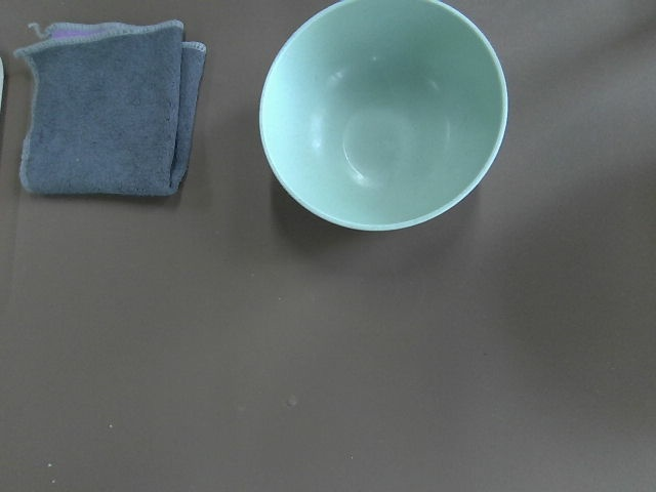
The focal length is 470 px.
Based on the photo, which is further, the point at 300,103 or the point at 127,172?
the point at 127,172

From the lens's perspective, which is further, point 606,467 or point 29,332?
point 29,332

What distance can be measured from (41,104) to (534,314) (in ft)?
1.235

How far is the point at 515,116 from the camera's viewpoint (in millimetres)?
301

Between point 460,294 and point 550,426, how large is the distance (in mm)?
92

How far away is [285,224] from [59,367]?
0.630ft

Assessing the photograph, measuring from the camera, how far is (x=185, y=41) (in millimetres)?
348

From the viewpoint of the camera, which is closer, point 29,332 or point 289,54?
point 289,54

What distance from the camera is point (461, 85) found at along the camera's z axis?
0.905ft

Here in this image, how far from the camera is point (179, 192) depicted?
33.6 centimetres

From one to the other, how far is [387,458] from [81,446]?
21.1 centimetres

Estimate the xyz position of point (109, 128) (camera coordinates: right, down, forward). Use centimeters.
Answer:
(-15.9, -8.4, 34.2)

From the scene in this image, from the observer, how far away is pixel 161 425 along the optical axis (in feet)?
1.049

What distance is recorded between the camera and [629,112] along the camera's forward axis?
290 millimetres

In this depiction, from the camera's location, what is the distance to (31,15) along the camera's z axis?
0.373 m

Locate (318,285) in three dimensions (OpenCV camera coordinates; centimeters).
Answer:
(-0.7, 2.7, 31.2)

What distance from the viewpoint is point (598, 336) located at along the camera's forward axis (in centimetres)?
28.0

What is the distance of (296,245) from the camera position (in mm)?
317

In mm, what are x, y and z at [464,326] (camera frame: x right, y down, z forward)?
(84, 51, 294)

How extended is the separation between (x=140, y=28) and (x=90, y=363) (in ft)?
0.801

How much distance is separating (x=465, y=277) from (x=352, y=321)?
77mm
